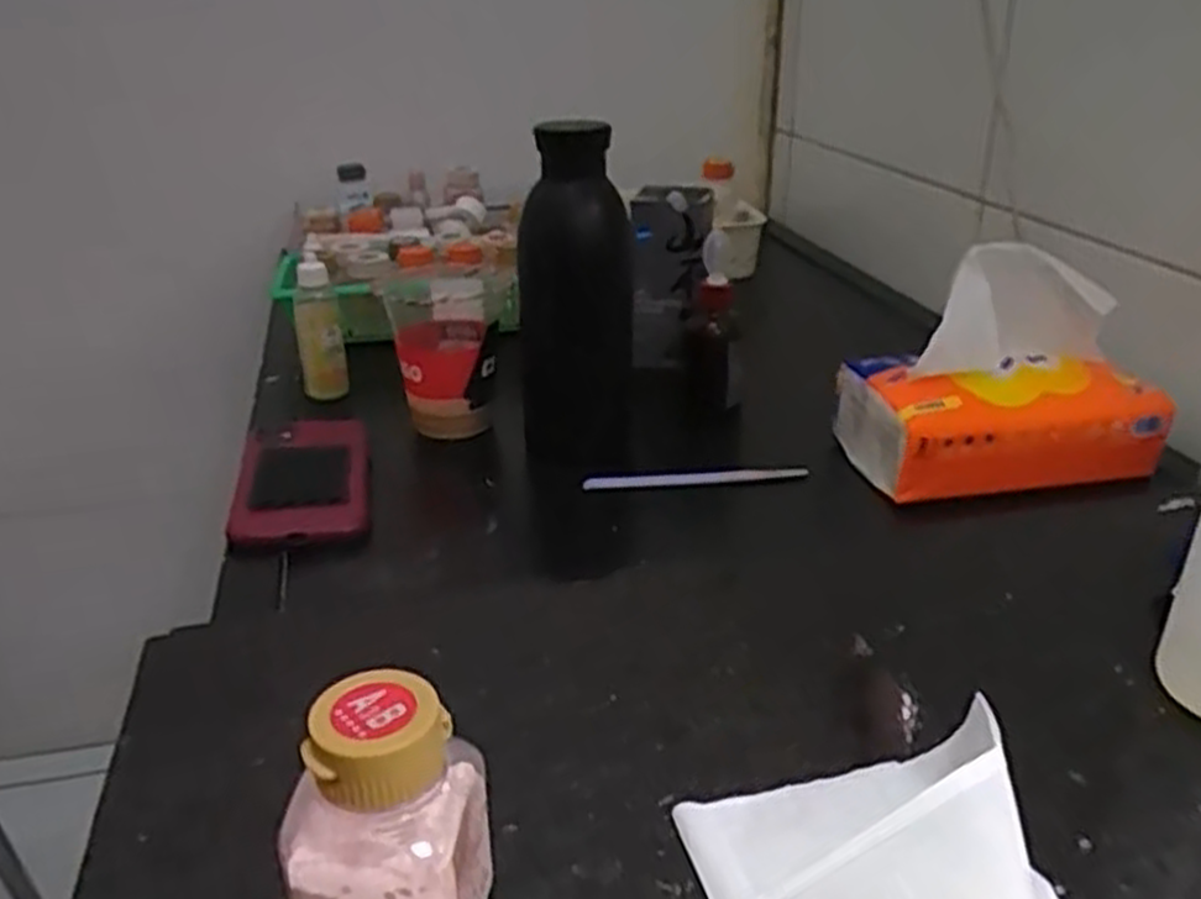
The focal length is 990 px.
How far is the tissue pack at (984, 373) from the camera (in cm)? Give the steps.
Edge pixels: (836, 403), (1175, 403)
Real span ≈ 20.9 cm
Apparent span = 1175 - 836 = 339 px
Depth = focal length × real span / apparent span = 990 × 20.9 / 339 = 61.0 cm
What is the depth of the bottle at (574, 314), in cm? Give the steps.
Edge pixels: (574, 119), (574, 466)
Real span ≈ 22.1 cm
Apparent span = 466 - 119 = 347 px
Depth = focal length × real span / apparent span = 990 × 22.1 / 347 = 63.1 cm
